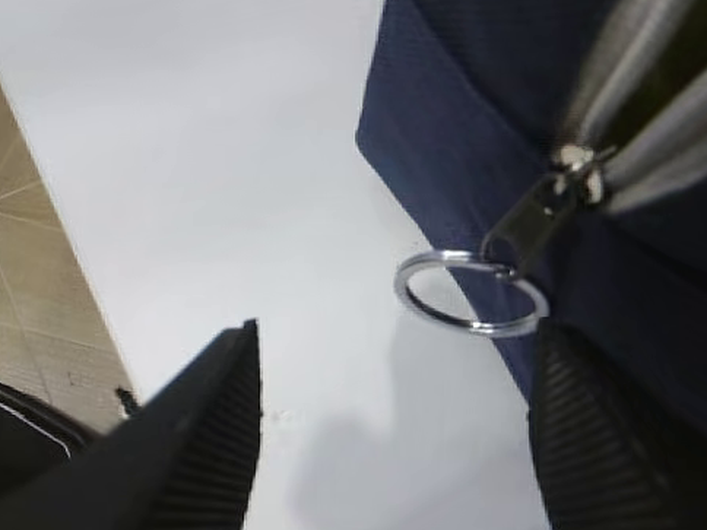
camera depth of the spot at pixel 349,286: 21.0 centimeters
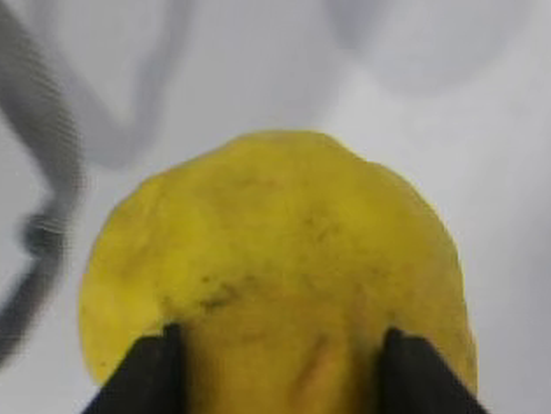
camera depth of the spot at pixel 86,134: 31.0 centimeters
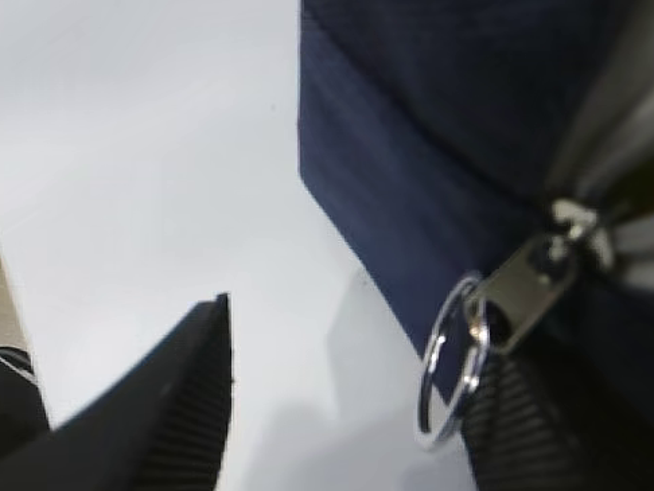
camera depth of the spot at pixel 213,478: 11.1 centimeters
